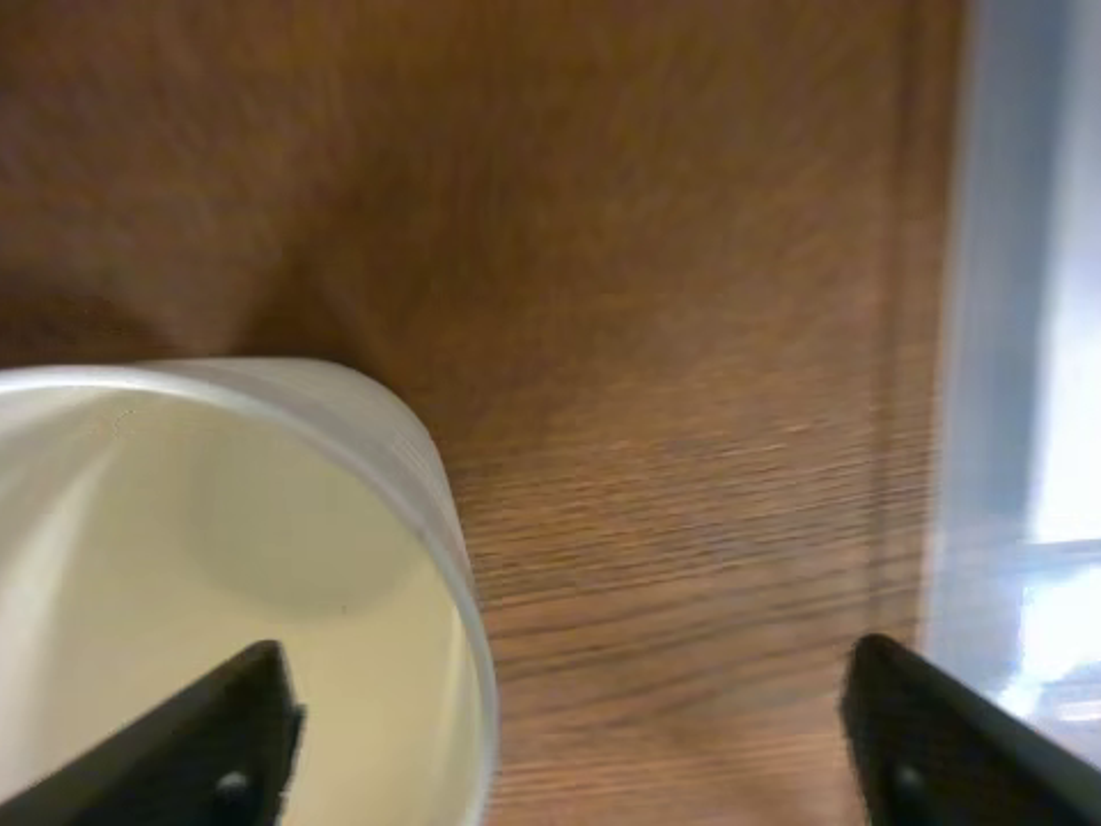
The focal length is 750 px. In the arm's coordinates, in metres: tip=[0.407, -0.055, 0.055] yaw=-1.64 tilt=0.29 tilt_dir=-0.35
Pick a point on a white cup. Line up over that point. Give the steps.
White cup: at (113, 519)
Where the gripper would land: (548, 514)
Error right in the picture ≈ -0.088 m
Error up in the picture ≈ 0.002 m
Picture right, in the arm's axes = (cos(yaw), sin(yaw)) = (cos(-1.64), sin(-1.64)) = (-0.069, -0.998)
Picture up, in the arm's axes = (-sin(yaw), cos(yaw)) = (0.998, -0.069)
Move = error right · picture right + error up · picture up = -0.088 · (-0.069, -0.998) + 0.002 · (0.998, -0.069) = (0.008, 0.088) m
New position = tip + move = (0.407, -0.055) + (0.008, 0.088) = (0.415, 0.033) m
Distance to move = √(0.008² + 0.088²) = 0.088 m
Lined up before moving (within 0.02 m)? 0.088 ≥ 0.02, so no
